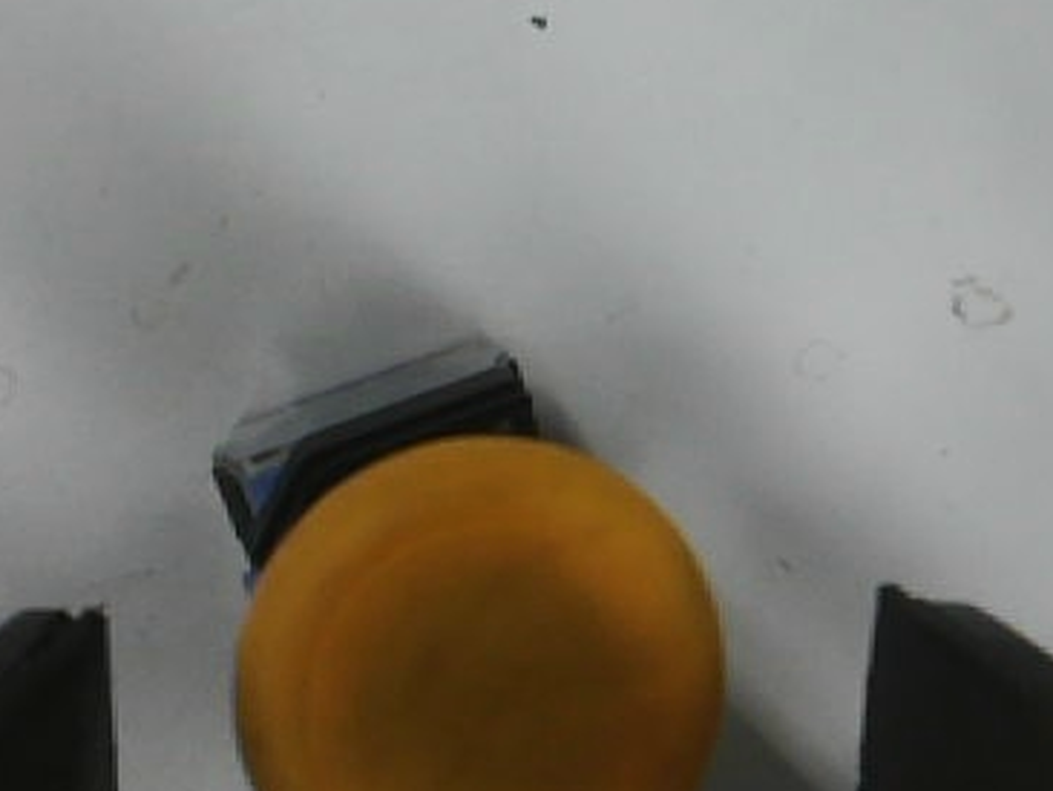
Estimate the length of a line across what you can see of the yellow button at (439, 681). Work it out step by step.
Physical span ≈ 3.8 cm
Endpoints: (240, 681), (720, 681)
Span in pixels = 720 - 240 = 480 px
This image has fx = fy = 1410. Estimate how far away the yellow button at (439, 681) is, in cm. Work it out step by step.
Depth = focal length × physical span / span in pixels = 1410 × 3.8 / 480 = 11.2 cm
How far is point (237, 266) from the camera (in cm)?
17.5
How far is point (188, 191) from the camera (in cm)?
17.3
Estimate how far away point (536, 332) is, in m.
0.182
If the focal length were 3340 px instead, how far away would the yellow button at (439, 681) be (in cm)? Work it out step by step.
Depth = focal length × physical span / span in pixels = 3340 × 3.8 / 480 = 26.4 cm
